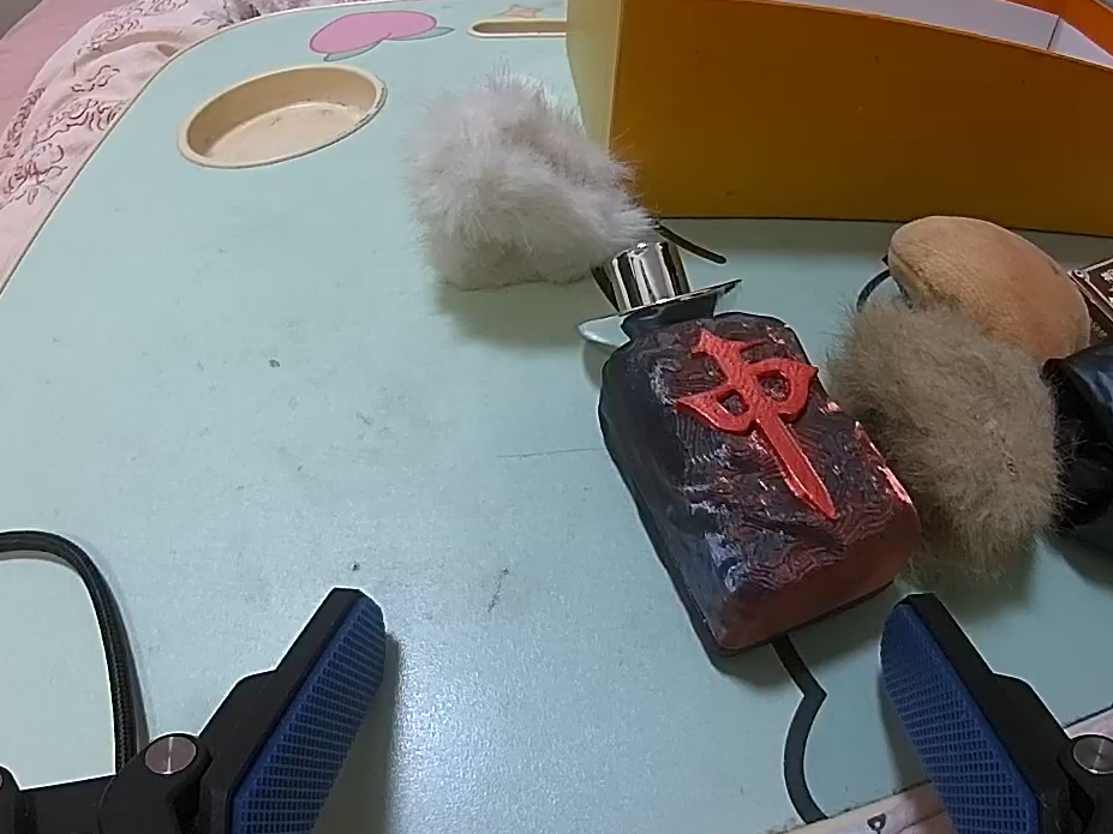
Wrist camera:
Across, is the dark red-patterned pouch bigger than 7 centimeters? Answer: No.
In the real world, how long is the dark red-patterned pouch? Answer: 5.8 centimeters.
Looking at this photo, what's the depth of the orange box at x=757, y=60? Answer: 16.5 centimeters.
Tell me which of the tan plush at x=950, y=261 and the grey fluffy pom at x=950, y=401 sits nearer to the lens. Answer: The grey fluffy pom.
